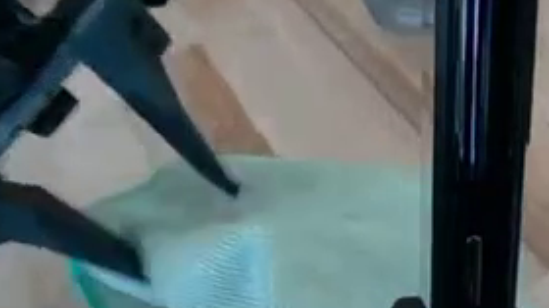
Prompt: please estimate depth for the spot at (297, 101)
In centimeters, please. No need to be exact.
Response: 39cm.

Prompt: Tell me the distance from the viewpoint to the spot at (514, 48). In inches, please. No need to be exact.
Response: 3in.

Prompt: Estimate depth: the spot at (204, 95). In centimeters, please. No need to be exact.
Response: 42cm.

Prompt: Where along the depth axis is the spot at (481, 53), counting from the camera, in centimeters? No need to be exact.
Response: 7cm.

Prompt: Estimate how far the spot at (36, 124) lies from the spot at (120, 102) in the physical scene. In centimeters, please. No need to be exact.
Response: 16cm.

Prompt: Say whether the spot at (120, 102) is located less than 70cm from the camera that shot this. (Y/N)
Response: Y.

